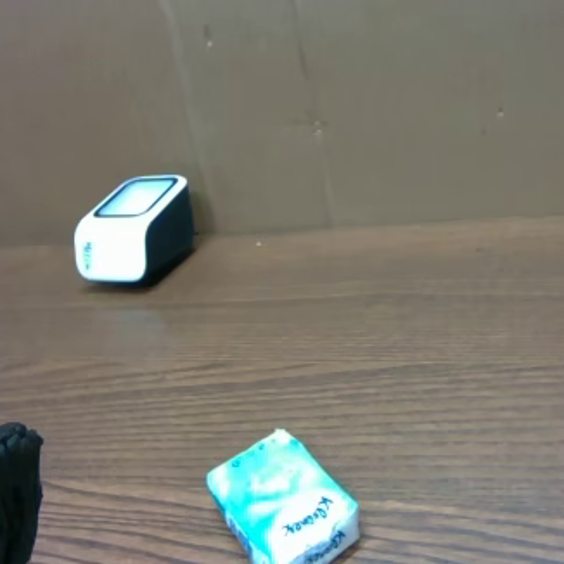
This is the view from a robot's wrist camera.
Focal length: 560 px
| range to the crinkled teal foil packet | 273 mm |
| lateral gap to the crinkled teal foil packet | 22 mm to the left |
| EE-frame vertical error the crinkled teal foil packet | 158 mm down |
